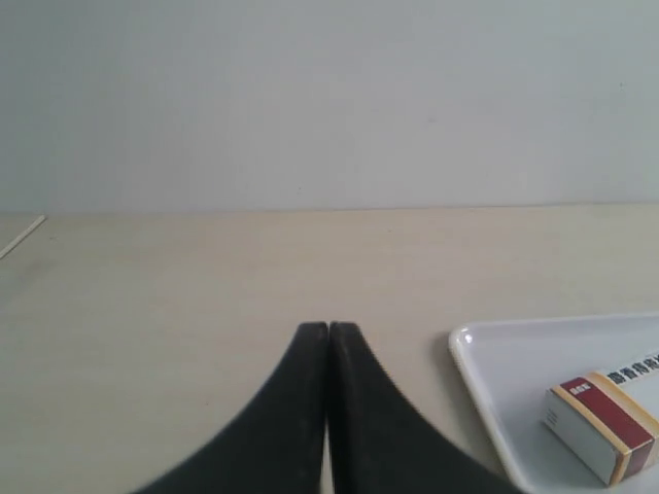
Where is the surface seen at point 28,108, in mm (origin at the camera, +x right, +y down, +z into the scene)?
(-378, -146, 647)

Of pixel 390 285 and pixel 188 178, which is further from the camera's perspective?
pixel 188 178

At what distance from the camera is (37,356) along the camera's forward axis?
1.521 ft

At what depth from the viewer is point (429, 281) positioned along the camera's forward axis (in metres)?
0.563

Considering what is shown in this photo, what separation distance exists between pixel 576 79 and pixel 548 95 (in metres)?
0.035

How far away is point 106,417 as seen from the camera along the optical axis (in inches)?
15.59

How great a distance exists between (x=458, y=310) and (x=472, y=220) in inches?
8.83

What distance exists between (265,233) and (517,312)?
33.4cm

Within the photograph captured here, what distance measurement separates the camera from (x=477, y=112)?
2.153 ft

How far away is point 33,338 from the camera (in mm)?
489

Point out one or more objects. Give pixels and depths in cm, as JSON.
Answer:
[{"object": "box", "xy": [608, 432], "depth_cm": 30.8}]

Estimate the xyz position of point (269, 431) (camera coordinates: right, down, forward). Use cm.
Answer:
(-0.8, 3.0, 7.3)

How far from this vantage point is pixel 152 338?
1.588 ft

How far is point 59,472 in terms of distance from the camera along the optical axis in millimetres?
351

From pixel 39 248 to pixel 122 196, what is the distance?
0.123 m

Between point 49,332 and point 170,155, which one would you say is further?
point 170,155

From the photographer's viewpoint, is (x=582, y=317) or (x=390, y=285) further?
(x=390, y=285)

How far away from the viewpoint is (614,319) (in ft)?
1.581
